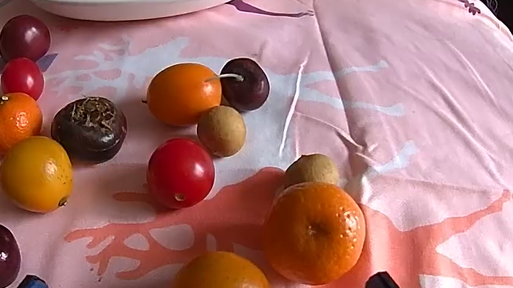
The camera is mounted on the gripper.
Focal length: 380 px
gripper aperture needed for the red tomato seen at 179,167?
1.2 inches
